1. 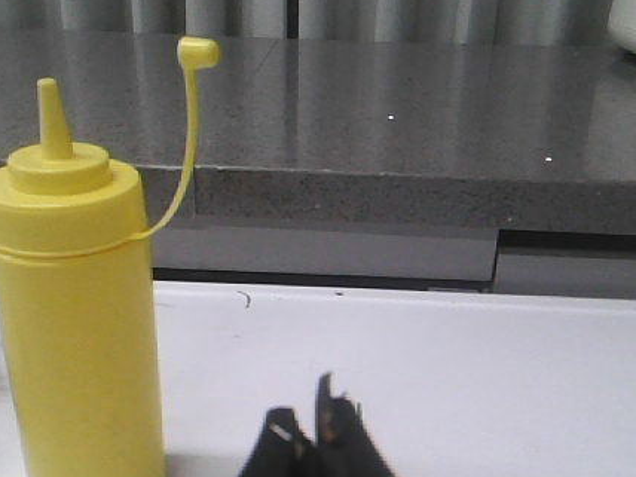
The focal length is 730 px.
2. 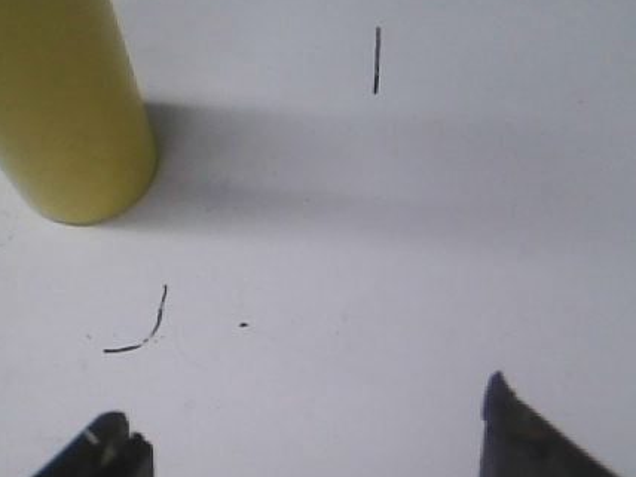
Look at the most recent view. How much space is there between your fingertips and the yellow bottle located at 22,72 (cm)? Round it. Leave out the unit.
16

